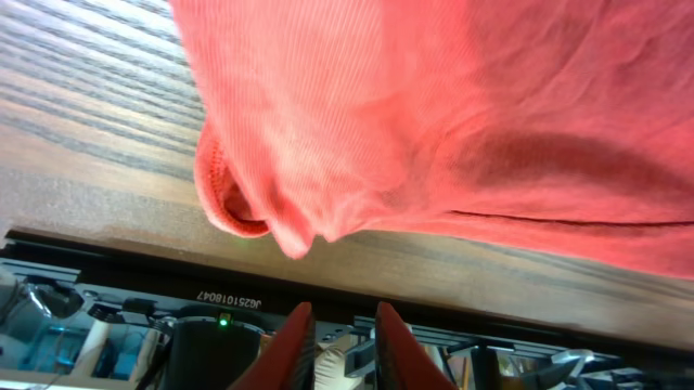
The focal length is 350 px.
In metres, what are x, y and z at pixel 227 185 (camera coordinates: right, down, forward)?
(-0.049, -0.004, 0.141)

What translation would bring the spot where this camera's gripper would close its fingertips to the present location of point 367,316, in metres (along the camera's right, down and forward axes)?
(0.016, 0.063, 0.185)

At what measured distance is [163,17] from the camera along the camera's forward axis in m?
0.105

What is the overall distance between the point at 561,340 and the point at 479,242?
21.8 centimetres

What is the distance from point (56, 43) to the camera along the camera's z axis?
0.115 m

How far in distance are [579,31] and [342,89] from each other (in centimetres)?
7.2

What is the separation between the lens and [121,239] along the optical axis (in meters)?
0.234

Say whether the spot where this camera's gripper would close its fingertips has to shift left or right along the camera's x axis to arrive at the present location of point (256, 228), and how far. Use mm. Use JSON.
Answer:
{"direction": "left", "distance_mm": 41}

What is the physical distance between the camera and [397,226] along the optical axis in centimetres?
19.0

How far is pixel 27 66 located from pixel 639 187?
0.793 feet

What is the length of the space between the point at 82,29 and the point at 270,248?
0.152 m

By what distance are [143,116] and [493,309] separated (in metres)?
0.298

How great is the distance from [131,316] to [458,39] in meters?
0.281

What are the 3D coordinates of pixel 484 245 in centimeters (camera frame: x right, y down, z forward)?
(8.2, 3.0, 21.2)

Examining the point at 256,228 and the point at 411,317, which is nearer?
the point at 256,228

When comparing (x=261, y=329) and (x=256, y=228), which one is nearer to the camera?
(x=256, y=228)

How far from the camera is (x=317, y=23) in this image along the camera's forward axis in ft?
0.334

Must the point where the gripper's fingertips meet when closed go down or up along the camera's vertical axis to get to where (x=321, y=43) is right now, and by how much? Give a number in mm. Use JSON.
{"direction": "up", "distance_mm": 79}

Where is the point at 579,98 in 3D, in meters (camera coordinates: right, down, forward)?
(0.079, -0.033, 0.119)

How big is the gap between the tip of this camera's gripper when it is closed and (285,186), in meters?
0.070

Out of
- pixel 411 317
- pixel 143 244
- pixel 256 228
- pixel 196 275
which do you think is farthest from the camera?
pixel 411 317

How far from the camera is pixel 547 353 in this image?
0.350 meters

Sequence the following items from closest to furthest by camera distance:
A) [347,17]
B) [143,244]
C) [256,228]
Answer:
[347,17] → [256,228] → [143,244]

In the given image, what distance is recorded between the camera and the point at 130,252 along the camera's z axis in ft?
0.814

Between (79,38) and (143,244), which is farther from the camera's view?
(143,244)

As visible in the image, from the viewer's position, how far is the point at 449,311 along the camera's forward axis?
0.313 metres

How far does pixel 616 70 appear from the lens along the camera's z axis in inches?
4.38
